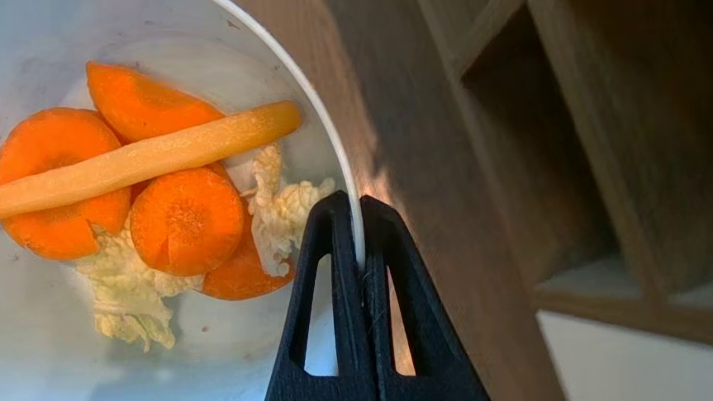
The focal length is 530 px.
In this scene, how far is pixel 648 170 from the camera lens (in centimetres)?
29.1

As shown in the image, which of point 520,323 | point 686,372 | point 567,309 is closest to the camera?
point 686,372

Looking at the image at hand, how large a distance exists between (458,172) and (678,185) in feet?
0.919

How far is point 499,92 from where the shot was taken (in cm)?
43.8

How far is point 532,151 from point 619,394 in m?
0.192

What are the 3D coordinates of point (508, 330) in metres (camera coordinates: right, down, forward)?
(0.151, 0.131, 0.540)

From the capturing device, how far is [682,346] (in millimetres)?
255

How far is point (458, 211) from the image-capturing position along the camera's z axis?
554mm

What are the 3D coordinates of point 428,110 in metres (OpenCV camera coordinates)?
(0.073, -0.094, 0.572)

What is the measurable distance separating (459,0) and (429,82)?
13.8 centimetres

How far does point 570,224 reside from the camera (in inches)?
16.80

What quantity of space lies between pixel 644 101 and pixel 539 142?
0.140 m

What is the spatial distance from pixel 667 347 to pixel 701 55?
15.7 centimetres

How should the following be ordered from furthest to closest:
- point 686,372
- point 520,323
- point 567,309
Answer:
point 520,323, point 567,309, point 686,372

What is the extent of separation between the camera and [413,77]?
579mm

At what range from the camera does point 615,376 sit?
321 mm

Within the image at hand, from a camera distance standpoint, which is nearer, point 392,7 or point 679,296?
point 679,296

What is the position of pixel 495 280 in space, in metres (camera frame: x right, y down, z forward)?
(0.139, 0.082, 0.548)

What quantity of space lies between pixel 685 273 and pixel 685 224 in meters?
0.026

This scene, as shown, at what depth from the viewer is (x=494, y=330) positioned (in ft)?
1.766

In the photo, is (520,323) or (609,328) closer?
(609,328)

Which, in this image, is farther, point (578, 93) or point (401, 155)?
point (401, 155)

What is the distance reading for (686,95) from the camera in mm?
299
